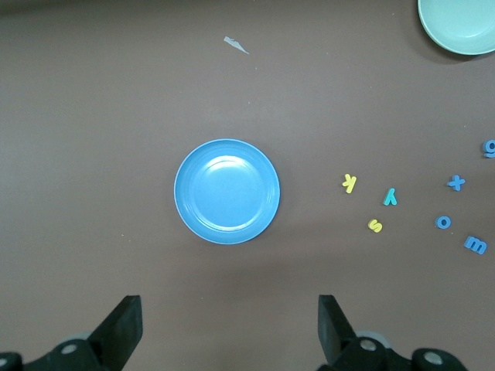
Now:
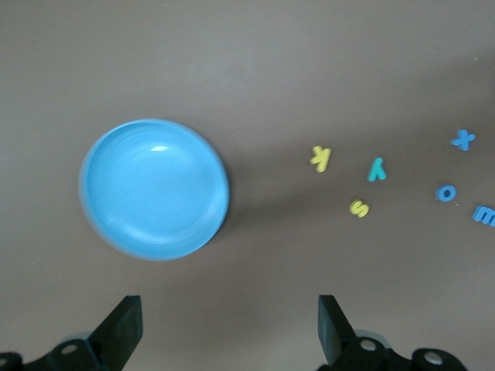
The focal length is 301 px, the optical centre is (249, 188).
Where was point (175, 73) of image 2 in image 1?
[254, 112]
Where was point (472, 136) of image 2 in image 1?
[463, 180]
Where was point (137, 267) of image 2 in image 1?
[199, 250]
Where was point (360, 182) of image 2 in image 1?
[377, 205]
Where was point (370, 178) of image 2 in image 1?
[385, 203]
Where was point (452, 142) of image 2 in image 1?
[448, 183]
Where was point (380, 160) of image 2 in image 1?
[393, 190]
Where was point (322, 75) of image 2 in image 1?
[355, 125]
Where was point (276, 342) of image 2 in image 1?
[298, 331]
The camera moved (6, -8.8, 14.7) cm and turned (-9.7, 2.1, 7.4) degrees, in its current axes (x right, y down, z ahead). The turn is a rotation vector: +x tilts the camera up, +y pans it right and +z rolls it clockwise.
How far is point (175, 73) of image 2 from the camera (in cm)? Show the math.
Same point in image 1: (254, 112)
Lens distortion: small
With the camera's turn undone = (254, 112) rotated by (9.7, -2.1, -7.4) degrees = (229, 56)
Parallax in x = 229 - 175 = 54 px
Pixels from centre = 229 - 249 = -20 px
Depth = (focal length * move right - pixels from centre * move ahead) / parallax = (301 * 6 - (-20) * 14.7) / 54 = (1806 - (-294)) / 54 = 2100 / 54 = 38.9 cm
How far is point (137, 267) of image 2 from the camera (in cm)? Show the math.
Same point in image 1: (199, 250)
Lens distortion: small
With the camera's turn undone = (199, 250) rotated by (9.7, -2.1, -7.4) degrees = (194, 205)
Parallax in y = 205 - 267 = -62 px
Pixels from centre = 205 - 188 = 17 px
Depth = (focal length * move down - pixels from centre * move ahead) / parallax = (301 * (-8.8) - 17 * 14.7) / (-62) = (-2648.8 - 249.9) / (-62) = -2898.7 / (-62) = 46.8 cm
